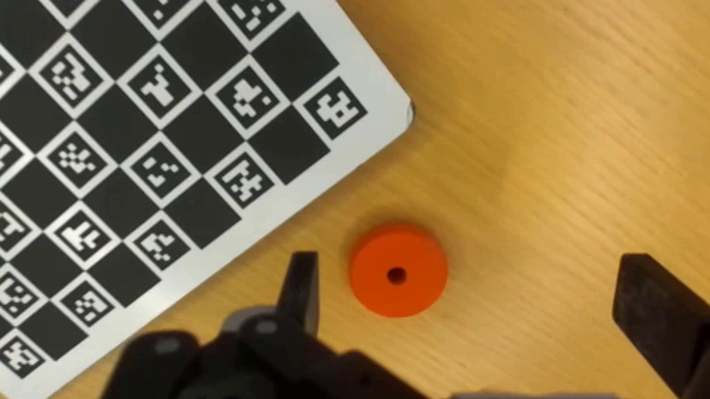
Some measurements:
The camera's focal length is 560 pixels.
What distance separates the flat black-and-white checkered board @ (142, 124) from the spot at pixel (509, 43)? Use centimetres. The distance is about 12.6 centimetres.
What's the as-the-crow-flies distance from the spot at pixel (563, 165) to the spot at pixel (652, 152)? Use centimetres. It comes to 3.3 centimetres.
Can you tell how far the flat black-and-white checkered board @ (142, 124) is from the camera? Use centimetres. Somewhere near 18.3 centimetres.
